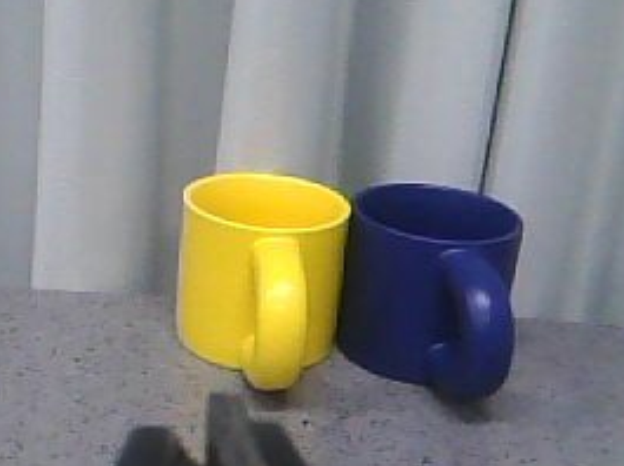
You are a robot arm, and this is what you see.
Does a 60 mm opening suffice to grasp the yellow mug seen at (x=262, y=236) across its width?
No
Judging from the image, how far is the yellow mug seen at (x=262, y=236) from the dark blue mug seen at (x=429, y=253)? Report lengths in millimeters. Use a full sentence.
A string stretched from the yellow mug seen at (x=262, y=236) to the dark blue mug seen at (x=429, y=253) would measure 83 mm.
